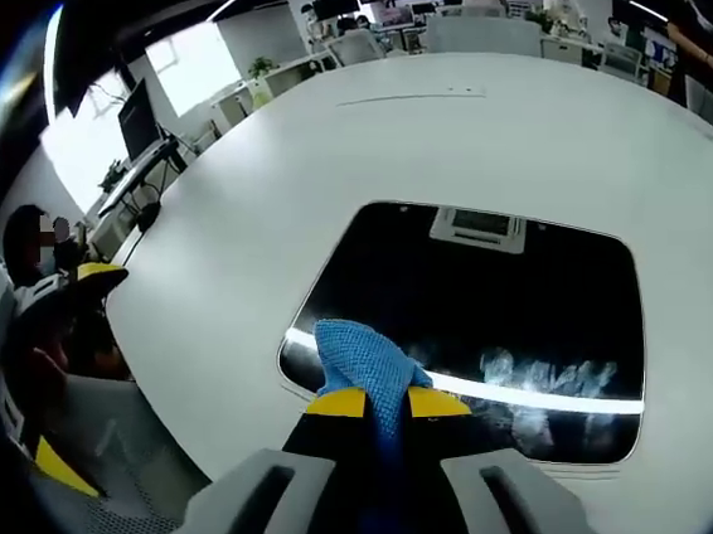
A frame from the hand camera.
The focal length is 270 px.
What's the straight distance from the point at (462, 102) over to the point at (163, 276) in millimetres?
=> 531
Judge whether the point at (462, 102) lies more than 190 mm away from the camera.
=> yes
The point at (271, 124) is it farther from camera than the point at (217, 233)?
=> yes
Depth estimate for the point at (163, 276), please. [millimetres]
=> 297
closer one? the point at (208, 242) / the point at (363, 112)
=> point at (208, 242)
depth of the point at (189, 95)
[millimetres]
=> 3137
